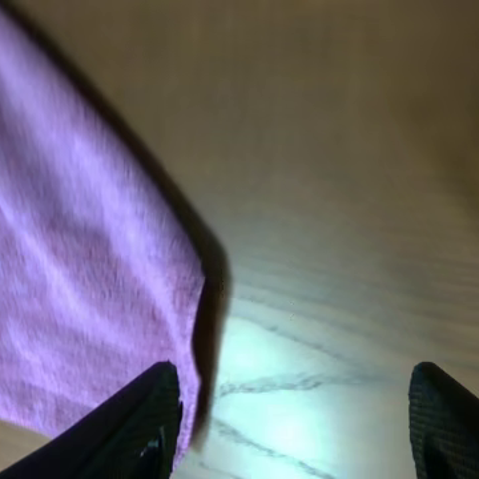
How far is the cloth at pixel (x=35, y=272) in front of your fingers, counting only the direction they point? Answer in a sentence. It's 16.0 centimetres.
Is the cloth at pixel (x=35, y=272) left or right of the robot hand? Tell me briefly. My answer: left.
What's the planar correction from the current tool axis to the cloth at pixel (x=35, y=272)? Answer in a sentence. The gripper should go 15.9 centimetres to the left and 5.9 centimetres down.
